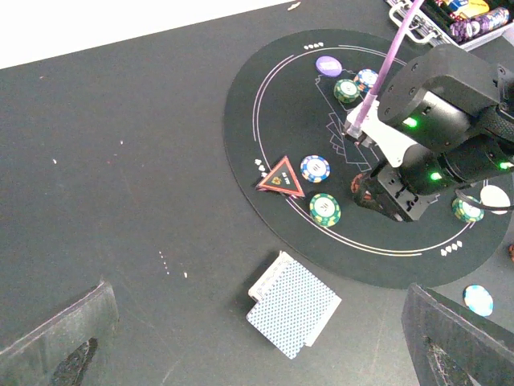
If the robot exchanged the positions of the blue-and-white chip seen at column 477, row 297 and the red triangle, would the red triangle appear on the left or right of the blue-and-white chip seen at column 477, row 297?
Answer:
right
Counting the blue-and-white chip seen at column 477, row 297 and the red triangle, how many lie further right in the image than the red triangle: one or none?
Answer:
one
